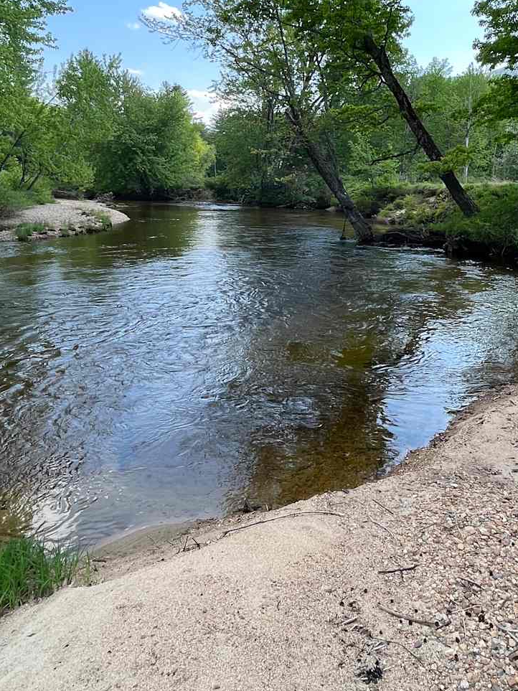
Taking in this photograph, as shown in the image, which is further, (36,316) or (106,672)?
(36,316)

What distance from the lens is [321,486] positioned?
4524 mm

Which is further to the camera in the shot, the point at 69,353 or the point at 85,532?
the point at 69,353

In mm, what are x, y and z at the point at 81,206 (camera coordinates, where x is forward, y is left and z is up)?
(28503, 9917, 8299)

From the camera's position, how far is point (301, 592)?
108 inches

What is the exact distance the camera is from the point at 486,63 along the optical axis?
13.0 meters

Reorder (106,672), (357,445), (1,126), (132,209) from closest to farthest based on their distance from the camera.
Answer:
1. (106,672)
2. (357,445)
3. (1,126)
4. (132,209)

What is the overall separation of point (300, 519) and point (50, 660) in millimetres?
1551

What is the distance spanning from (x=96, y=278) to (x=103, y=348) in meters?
5.51

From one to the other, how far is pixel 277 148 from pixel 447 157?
299 inches

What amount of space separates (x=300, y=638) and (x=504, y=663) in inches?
33.7

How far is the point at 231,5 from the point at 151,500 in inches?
714

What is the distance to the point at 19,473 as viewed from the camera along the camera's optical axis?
5.08 m

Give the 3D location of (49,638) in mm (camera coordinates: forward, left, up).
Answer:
(2817, 946, -1325)

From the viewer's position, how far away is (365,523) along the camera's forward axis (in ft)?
10.9

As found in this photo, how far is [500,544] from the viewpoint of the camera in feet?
9.20

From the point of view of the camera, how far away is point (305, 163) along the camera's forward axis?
39.6 metres

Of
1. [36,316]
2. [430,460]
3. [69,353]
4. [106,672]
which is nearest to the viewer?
[106,672]

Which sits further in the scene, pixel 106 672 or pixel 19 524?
pixel 19 524

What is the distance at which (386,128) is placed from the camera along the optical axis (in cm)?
1667

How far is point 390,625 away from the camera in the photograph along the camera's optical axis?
241cm

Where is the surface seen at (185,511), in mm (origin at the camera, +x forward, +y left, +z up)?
(4448, 538, -1267)

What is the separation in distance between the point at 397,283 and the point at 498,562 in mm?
9605
